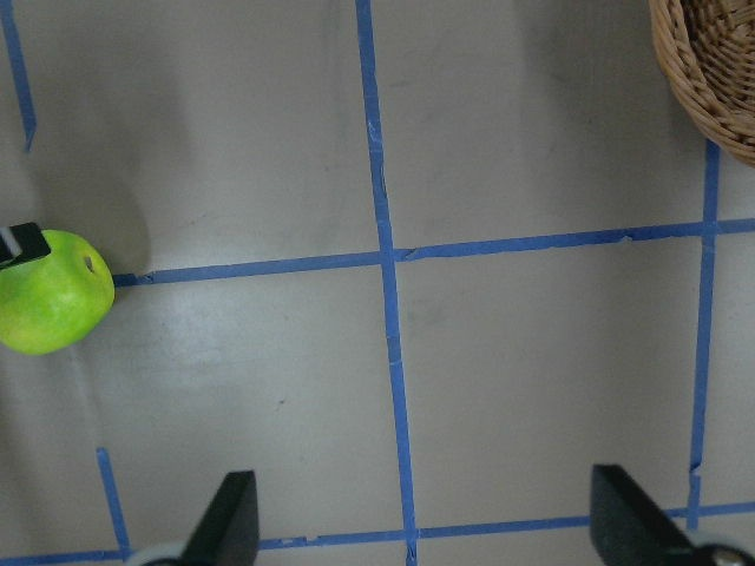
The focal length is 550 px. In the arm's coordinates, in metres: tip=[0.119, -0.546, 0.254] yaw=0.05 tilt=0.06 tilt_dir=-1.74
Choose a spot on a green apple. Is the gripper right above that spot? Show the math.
Green apple: at (56, 295)
Spot straight below the gripper: (400, 301)
Offset right in the image ≈ -0.220 m
Offset up in the image ≈ 0.023 m
Image right, in the arm's axes = (cos(yaw), sin(yaw)) = (cos(0.05), sin(0.05)) = (0.999, 0.050)
Image up, in the arm's axes = (-sin(yaw), cos(yaw)) = (-0.050, 0.999)
Move = offset right × image right + offset up × image up = -0.220 × (0.999, 0.050) + 0.023 × (-0.050, 0.999) = (-0.221, 0.012) m
Target = tip + move = (0.119, -0.546) + (-0.221, 0.012) = (-0.102, -0.534) m
Length of the move = √((-0.221)² + 0.012²) = 0.221 m
Lined up (within 0.02 m)? 0.221 ≥ 0.02, so no
